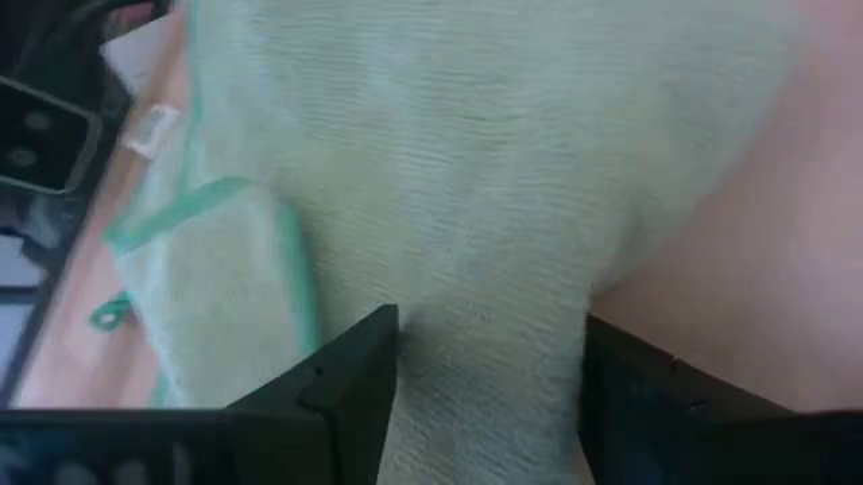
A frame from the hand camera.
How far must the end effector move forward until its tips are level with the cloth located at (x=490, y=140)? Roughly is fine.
2 centimetres.
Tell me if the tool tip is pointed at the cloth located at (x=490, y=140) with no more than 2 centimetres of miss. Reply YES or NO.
NO.
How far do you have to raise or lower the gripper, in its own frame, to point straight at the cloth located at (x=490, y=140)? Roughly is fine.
Up by 4 centimetres.
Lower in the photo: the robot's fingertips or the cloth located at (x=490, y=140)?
The robot's fingertips.
